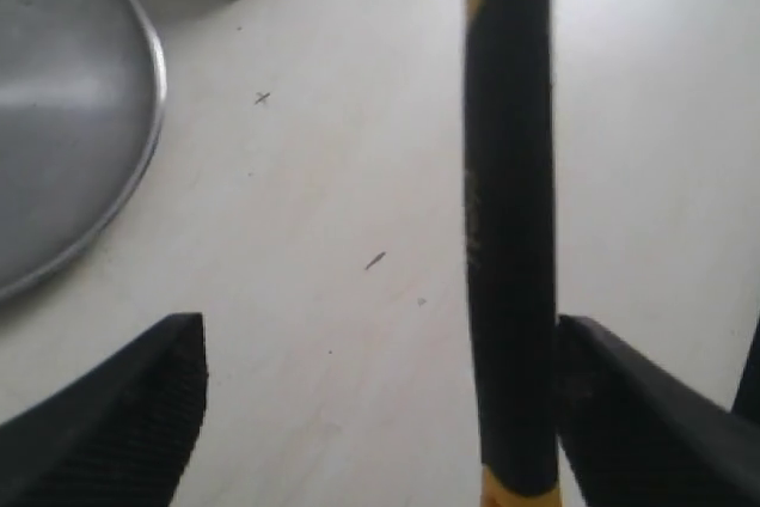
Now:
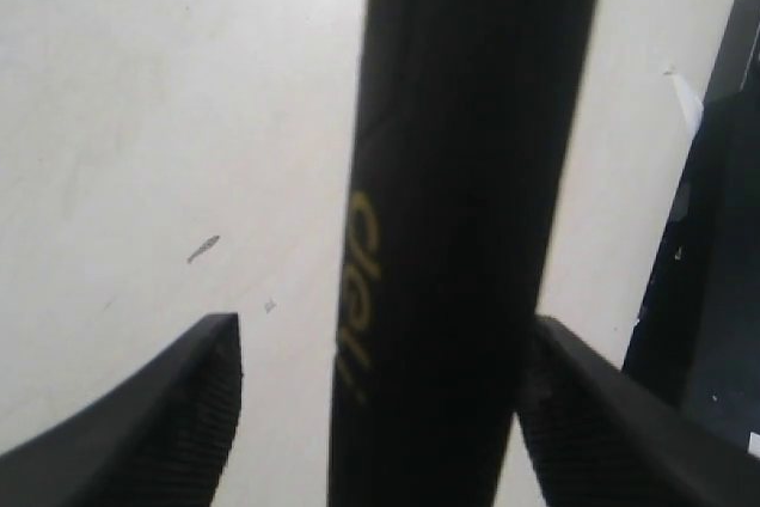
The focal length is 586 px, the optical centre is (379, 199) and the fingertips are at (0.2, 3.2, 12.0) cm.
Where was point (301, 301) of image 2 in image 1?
[444, 299]
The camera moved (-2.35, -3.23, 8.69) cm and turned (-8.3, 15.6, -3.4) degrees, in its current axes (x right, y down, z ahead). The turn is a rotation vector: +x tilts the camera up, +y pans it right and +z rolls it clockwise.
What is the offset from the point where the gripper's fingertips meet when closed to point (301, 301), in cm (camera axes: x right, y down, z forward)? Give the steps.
Match in image 1: (444, 299)
Lens distortion: small
With the camera's turn undone = (444, 299) rotated by (8.3, -15.6, 3.4) degrees = (280, 212)
Disparity in y = 212 - 301 = -89 px
Pixels from centre = 212 - 199 = 13 px
Depth = (focal length × move down - pixels from centre × move ahead) / disparity = (586 × (-3.23) - 13 × 8.69) / (-89) = (-1892.78 - 112.97) / (-89) = -2005.75 / (-89) = 22.5 cm
Right of the camera = (x - centre x) × depth / focal length = (301 - 379) × 22.5 / 586 = -3.0 cm
Down from the camera = (y - centre y) × depth / focal length = (301 - 199) × 22.5 / 586 = 3.9 cm
Offset = (right, down, depth) - fingertips = (-3.0, 3.9, 22.5) - (0.2, 3.2, 12.0) = (-3.2, 0.7, 10.5) cm
Would closing now pinch that exact spot? no
